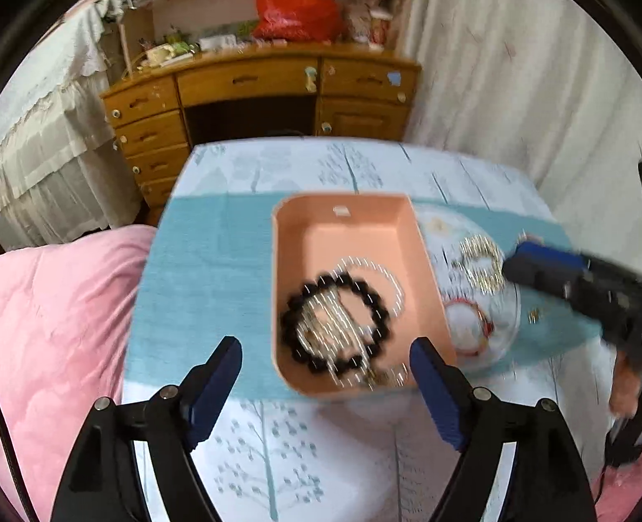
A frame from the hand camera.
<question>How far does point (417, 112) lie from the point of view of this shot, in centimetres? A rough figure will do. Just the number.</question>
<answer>77</answer>
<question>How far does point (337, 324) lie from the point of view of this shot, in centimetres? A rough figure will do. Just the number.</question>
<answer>21</answer>
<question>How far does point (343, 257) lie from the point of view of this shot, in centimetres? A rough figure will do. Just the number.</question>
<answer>25</answer>
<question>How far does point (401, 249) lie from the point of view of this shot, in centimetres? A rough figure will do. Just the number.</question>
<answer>26</answer>
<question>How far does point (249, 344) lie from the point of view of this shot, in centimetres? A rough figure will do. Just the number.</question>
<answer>20</answer>
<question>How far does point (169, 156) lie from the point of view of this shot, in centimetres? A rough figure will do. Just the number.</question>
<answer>86</answer>
